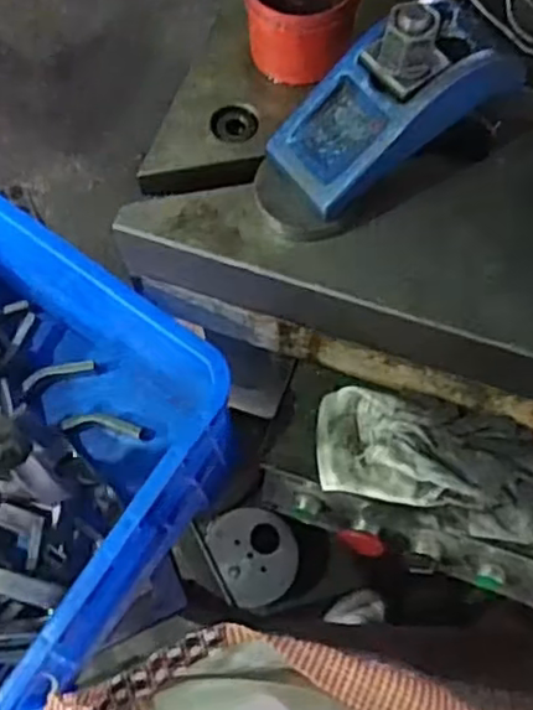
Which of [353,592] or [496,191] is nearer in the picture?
[496,191]

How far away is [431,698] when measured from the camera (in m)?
0.280

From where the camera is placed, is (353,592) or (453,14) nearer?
(453,14)

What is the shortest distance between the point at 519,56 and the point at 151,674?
1.372 feet

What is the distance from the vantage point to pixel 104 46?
1.715 m

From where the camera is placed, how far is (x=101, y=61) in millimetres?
1706

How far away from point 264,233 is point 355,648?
2.897 feet

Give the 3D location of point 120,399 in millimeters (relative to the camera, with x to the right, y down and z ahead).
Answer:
(-140, 43, 746)

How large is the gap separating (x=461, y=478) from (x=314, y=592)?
2.495 ft

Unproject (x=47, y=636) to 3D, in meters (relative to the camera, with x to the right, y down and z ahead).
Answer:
(-0.139, 0.179, 0.497)

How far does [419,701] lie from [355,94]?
0.352m

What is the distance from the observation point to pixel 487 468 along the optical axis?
22.71 inches

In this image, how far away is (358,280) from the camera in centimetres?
51.4

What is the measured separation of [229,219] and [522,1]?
22.8 centimetres

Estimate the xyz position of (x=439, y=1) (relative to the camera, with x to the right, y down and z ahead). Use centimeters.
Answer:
(11.2, -22.8, 50.0)

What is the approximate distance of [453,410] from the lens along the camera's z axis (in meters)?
0.583

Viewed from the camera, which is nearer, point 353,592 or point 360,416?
point 360,416

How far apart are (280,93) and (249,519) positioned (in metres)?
0.863

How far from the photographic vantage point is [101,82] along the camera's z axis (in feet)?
5.514

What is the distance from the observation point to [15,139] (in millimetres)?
1636

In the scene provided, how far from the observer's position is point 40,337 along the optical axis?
0.783 metres

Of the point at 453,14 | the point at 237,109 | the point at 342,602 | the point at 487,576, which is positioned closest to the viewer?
the point at 453,14

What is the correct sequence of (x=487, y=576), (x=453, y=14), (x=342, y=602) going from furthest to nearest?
(x=342, y=602) > (x=487, y=576) > (x=453, y=14)
